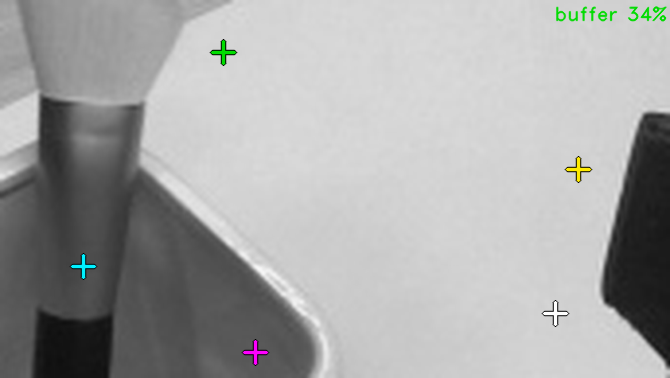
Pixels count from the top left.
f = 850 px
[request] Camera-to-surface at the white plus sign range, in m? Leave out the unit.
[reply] 0.327
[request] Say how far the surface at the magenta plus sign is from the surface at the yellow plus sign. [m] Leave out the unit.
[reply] 0.236
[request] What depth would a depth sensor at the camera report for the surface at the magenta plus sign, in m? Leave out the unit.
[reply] 0.181
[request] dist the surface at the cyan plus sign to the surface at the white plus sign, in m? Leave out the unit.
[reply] 0.204
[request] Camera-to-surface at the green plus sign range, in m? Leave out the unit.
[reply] 0.384
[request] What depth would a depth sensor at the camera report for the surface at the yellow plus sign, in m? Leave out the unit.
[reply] 0.383
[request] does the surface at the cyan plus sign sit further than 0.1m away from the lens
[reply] Yes
